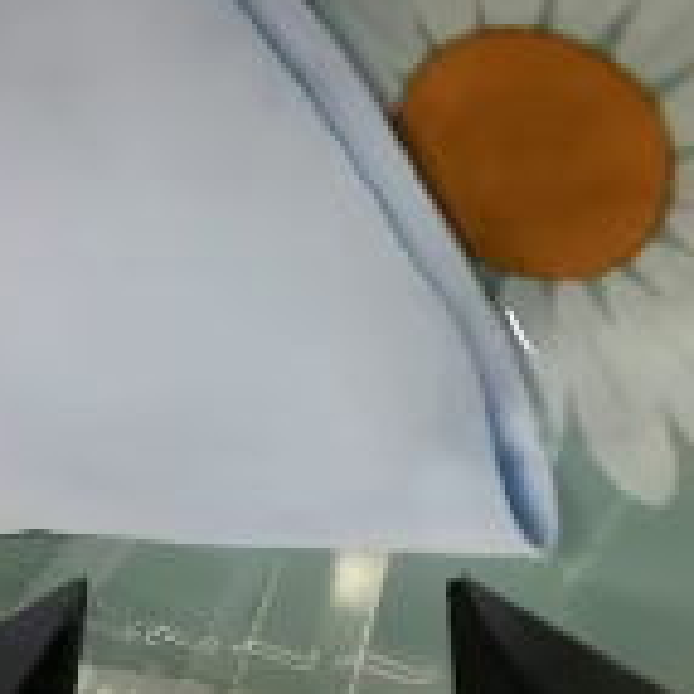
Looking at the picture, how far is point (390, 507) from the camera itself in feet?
0.709

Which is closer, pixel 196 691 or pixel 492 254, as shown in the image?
pixel 492 254

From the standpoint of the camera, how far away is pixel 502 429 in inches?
7.40

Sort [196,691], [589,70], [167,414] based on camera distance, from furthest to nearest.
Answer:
[196,691] > [167,414] > [589,70]

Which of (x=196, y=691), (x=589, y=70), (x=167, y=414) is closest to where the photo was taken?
(x=589, y=70)

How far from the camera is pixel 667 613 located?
0.204 m

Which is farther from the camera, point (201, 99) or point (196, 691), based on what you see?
point (196, 691)

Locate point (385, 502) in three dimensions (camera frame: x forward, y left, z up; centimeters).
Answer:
(21.6, -0.7, -3.0)

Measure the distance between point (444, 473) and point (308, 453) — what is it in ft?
0.096

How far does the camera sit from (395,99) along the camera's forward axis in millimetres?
157

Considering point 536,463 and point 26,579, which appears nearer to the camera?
point 536,463

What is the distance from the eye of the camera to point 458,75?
0.150 meters

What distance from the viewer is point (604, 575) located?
8.07 inches

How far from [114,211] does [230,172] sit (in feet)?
0.096

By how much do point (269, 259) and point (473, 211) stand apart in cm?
4.0

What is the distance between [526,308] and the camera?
171 mm

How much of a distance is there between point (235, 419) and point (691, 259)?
0.100 m

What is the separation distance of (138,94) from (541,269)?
2.74 inches

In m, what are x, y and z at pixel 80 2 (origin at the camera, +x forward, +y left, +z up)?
(0.172, 0.041, 0.053)

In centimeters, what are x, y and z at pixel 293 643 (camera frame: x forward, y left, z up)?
(28.8, 1.4, -7.7)

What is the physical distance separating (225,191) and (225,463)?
7.1 centimetres

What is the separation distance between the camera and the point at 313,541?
9.31 inches

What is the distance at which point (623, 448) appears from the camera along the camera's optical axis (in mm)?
180
